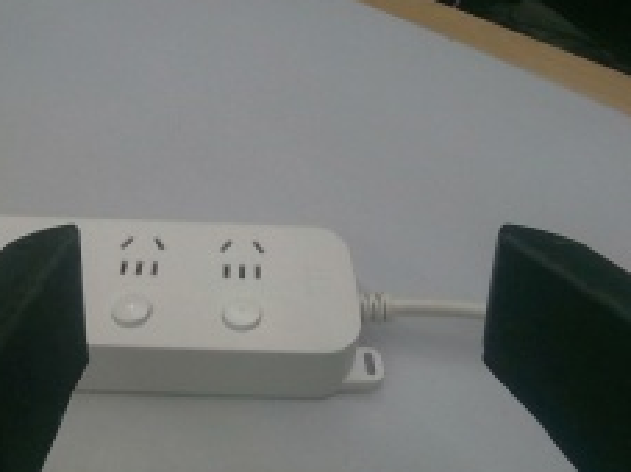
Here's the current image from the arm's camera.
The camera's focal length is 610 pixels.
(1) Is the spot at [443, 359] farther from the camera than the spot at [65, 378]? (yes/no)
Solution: yes
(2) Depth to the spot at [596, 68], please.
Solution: ~50.7 cm
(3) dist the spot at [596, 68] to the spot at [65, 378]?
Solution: ~51.5 cm
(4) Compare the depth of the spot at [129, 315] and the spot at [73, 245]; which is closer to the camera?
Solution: the spot at [73, 245]
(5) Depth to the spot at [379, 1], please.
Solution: ~55.8 cm
